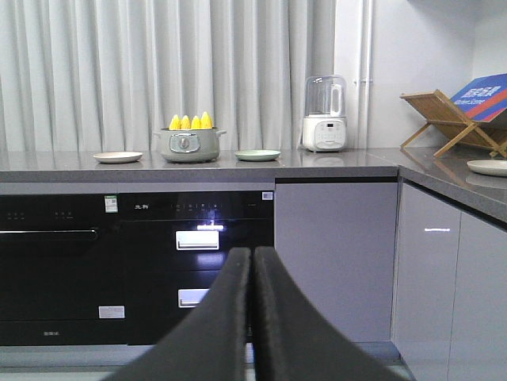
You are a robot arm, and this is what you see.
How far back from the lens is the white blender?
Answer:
about 6 feet
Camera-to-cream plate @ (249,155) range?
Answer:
about 5 feet
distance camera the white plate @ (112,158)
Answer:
about 5 feet
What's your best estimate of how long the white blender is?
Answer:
about 1 foot
